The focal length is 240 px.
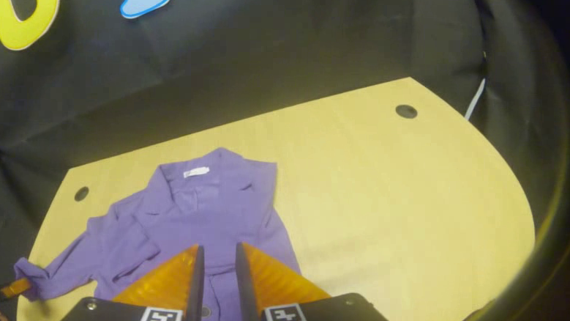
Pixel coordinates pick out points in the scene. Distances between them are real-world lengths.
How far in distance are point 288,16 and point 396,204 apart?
455mm

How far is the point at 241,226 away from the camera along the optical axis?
0.356 meters

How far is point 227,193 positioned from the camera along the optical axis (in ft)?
1.357

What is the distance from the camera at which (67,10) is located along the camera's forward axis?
235 millimetres

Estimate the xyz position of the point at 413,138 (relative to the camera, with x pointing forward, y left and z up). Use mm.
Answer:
(457, -287, 47)

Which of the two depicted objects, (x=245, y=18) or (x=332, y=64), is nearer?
(x=245, y=18)

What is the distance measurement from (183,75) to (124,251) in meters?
0.445

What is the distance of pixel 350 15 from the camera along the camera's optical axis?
44.8 centimetres

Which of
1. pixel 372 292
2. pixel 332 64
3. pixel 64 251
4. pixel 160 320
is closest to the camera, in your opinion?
pixel 160 320

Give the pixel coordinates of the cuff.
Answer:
[36, 280]

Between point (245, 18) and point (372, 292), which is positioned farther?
point (245, 18)

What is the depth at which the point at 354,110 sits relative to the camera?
1.847 feet

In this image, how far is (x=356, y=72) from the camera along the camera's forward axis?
58.3 centimetres

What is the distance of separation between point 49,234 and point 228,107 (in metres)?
0.644

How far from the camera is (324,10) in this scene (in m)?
0.424

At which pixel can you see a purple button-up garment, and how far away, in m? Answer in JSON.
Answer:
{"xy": [215, 214], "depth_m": 0.385}

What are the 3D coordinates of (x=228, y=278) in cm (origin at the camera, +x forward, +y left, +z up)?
(29.0, 6.7, -19.3)

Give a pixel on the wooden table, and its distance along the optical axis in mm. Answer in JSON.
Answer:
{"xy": [405, 206], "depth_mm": 344}

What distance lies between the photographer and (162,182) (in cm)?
44.5

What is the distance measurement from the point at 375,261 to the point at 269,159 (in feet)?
0.998
